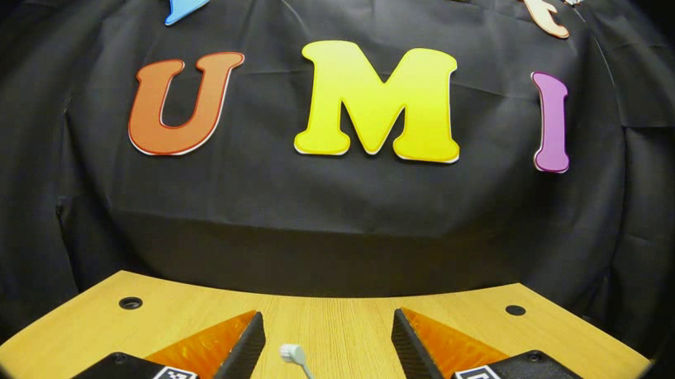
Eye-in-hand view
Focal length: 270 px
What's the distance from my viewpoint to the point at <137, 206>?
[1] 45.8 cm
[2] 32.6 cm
[1] 45.8 cm

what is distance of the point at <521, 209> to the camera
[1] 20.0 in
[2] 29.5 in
[1] 20.0 in

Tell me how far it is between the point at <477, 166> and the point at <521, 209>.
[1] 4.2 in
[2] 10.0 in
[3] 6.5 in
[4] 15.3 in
[3] 6.5 in

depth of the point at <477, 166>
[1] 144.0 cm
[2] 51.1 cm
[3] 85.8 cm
[2] 51.1 cm

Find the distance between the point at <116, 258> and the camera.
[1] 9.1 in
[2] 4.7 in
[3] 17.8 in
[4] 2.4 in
[3] 17.8 in

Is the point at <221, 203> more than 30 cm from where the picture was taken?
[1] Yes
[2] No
[1] Yes

